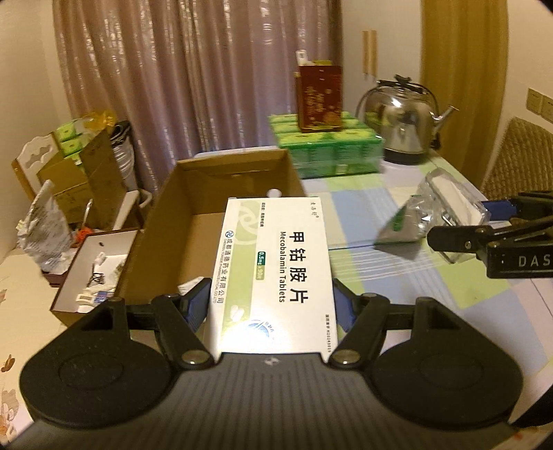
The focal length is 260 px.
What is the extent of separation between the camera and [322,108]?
575 mm

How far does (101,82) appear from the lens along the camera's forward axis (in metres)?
1.170

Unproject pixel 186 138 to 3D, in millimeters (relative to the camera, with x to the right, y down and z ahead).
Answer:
(-579, -594, 1507)

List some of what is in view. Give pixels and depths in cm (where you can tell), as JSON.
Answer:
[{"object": "small open box", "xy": [93, 270]}, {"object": "open cardboard box", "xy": [221, 180], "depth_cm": 49.4}, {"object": "case", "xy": [456, 204]}]

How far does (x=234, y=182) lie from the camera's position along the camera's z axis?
1.639ft

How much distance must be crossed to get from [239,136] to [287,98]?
0.409 m

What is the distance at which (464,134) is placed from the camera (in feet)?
2.643

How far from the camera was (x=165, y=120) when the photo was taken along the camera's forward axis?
54.73 inches

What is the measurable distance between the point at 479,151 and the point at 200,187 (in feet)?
3.769

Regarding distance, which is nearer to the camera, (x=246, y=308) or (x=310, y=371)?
(x=310, y=371)

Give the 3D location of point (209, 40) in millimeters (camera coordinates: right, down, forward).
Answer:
(-400, -1134, 1191)

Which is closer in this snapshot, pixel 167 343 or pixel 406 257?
pixel 167 343

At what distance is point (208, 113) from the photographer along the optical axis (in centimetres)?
148.0

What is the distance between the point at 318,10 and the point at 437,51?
944mm

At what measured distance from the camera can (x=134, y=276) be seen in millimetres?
272

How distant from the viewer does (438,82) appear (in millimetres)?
677

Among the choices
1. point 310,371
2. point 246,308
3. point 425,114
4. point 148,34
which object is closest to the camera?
point 310,371

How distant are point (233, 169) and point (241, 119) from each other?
125.1 cm
